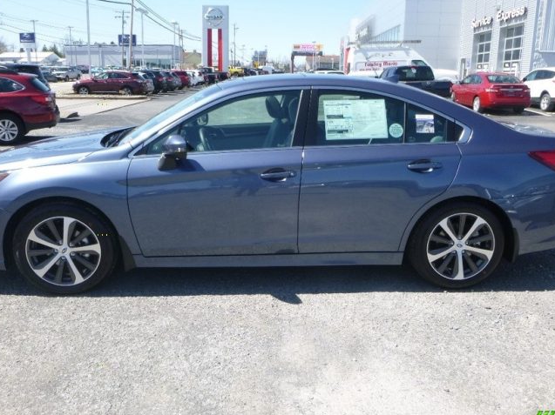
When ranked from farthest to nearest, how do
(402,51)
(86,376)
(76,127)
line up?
(402,51) → (76,127) → (86,376)

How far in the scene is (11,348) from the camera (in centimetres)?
341

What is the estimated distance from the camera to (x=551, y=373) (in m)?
3.19

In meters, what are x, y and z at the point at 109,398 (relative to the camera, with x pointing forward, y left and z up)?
(2.92, 0.89, -1.01)

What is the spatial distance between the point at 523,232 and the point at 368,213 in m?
1.21

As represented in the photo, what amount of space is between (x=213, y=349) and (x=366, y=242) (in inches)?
56.8

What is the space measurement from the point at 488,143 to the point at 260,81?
5.99 ft

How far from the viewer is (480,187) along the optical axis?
13.5ft

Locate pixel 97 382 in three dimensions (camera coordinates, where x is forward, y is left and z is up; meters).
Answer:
(3.07, 1.00, -0.97)

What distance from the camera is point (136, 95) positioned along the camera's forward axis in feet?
117

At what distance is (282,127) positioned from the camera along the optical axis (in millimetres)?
4191

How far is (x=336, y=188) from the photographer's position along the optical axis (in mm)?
4041

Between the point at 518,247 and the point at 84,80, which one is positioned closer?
the point at 518,247

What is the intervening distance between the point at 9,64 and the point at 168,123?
53.6 ft

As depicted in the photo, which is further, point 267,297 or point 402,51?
point 402,51

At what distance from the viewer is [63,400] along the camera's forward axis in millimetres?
2912

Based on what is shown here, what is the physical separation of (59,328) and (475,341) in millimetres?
2711

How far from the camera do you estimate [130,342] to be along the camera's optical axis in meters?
3.49

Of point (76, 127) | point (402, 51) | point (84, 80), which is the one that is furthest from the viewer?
point (84, 80)

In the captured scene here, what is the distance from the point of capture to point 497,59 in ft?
118

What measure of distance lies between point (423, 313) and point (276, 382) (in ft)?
4.42

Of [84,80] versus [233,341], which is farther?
[84,80]

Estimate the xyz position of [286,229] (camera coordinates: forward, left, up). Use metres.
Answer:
(4.08, -0.06, -0.16)
